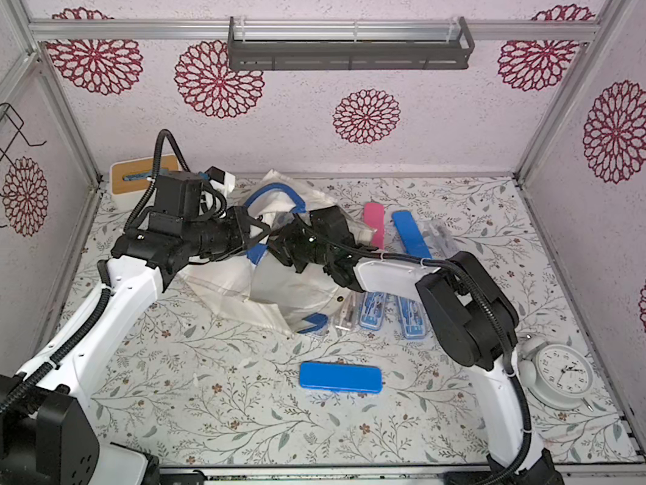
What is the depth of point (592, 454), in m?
0.81
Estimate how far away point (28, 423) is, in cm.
46.3
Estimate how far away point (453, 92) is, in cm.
109.8
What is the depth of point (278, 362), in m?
0.92
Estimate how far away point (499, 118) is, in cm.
114.9
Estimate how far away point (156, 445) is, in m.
0.82
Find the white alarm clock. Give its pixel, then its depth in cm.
(566, 382), 84.2 cm
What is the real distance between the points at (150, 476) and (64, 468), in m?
0.28
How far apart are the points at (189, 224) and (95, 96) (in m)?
0.61
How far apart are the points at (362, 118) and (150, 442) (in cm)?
85.9
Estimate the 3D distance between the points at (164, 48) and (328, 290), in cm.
63.4
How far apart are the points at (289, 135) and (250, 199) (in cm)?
35.1
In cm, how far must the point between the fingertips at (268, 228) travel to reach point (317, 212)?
10.4
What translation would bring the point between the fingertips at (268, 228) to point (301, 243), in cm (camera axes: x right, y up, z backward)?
6.1, -3.1, -9.9
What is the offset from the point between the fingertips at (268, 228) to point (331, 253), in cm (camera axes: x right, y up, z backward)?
11.3, -4.5, -2.2
